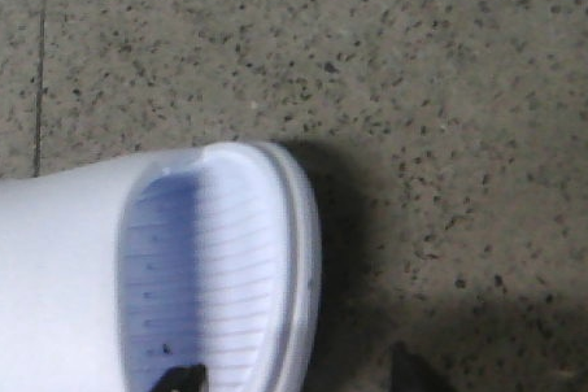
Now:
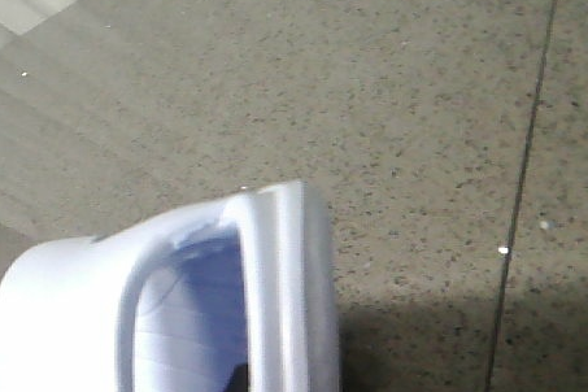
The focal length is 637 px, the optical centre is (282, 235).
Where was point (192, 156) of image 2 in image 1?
out of view
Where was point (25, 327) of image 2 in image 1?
out of view
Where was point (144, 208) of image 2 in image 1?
out of view
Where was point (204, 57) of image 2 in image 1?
out of view
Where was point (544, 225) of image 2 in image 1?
hidden
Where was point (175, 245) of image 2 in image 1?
moved
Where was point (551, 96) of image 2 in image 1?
[53, 81]
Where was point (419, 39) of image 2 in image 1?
out of view
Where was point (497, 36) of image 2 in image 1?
out of view
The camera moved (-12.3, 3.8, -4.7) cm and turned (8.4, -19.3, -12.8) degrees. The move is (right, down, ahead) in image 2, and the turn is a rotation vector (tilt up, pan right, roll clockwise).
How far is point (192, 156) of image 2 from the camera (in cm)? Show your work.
In image 1: out of view, so can't triangulate
Estimated depth ≈ 52.7 cm
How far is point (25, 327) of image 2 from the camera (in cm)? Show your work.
In image 1: out of view, so can't triangulate
Estimated depth ≈ 15.2 cm
